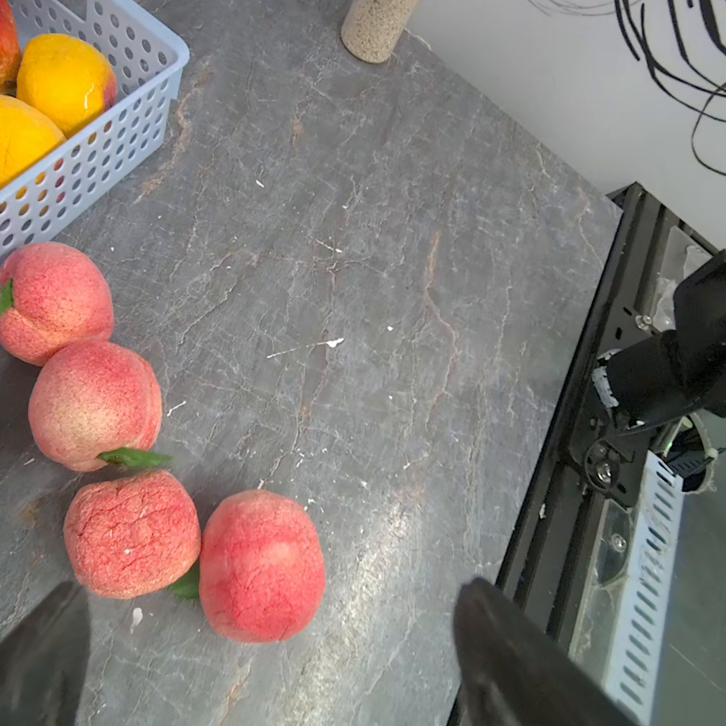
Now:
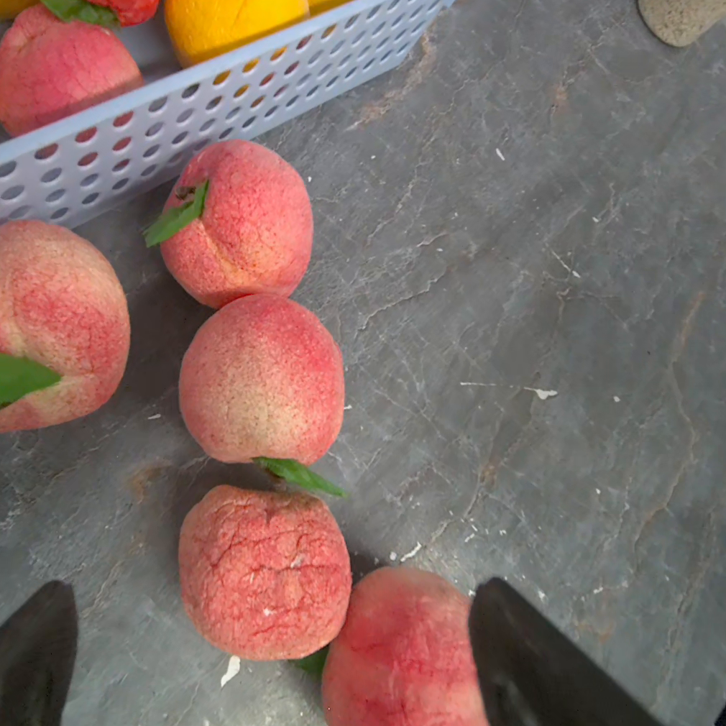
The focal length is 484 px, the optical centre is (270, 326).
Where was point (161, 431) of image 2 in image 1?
[37, 470]
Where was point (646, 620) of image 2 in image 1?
[448, 474]
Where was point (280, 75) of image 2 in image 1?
[53, 189]
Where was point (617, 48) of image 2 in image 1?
[333, 78]
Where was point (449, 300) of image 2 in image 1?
[244, 300]
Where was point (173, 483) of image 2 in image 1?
[56, 504]
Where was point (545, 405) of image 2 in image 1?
[336, 350]
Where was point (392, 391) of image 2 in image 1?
[215, 380]
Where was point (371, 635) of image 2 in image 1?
[213, 542]
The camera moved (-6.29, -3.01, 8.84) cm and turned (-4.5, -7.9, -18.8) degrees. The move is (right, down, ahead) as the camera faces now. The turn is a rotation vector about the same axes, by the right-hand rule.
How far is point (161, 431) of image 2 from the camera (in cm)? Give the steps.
In image 1: (37, 470)
Lens distortion: small, but non-square pixels can throw off triangulation
Depth ~ 22.0 cm
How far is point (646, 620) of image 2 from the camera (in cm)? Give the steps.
In image 1: (448, 474)
Lens distortion: small, but non-square pixels can throw off triangulation
Depth ~ 27.1 cm
